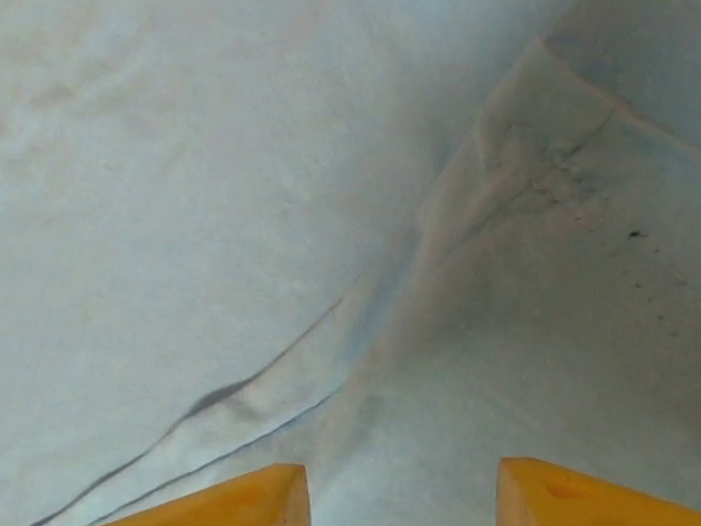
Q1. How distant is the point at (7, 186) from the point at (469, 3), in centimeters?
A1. 17.6 cm

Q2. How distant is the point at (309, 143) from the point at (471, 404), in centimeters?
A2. 7.3 cm

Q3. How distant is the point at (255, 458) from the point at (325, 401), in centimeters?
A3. 2.6 cm

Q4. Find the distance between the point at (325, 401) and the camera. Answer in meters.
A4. 0.147 m

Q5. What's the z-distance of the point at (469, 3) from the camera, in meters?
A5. 0.133 m

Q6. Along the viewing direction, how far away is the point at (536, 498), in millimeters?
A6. 75 mm

